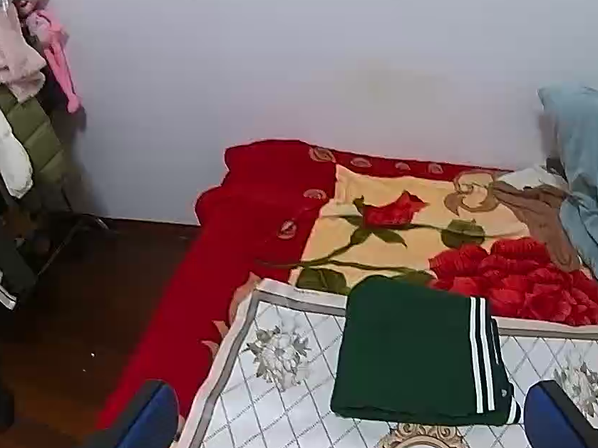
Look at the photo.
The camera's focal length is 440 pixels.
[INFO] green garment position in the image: (x=420, y=355)
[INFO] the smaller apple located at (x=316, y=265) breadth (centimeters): not visible
